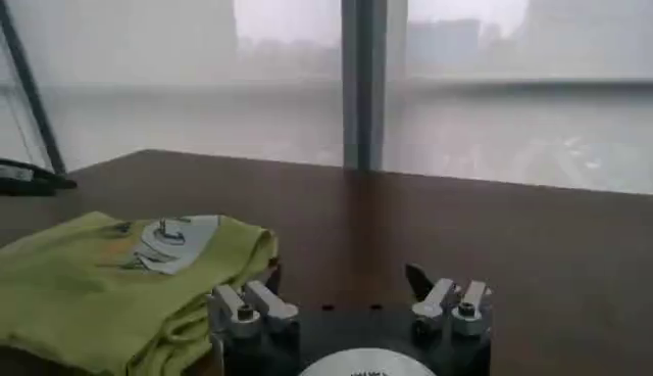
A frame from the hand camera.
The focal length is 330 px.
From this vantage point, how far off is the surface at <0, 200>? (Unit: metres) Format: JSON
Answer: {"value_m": 0.59}
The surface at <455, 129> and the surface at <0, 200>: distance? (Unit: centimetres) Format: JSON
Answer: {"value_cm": 89}
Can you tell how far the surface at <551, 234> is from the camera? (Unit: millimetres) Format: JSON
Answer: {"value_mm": 409}
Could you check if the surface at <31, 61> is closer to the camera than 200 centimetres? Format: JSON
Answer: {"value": true}
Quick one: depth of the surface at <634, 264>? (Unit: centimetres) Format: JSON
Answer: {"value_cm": 35}
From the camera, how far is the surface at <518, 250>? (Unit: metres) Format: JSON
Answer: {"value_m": 0.38}
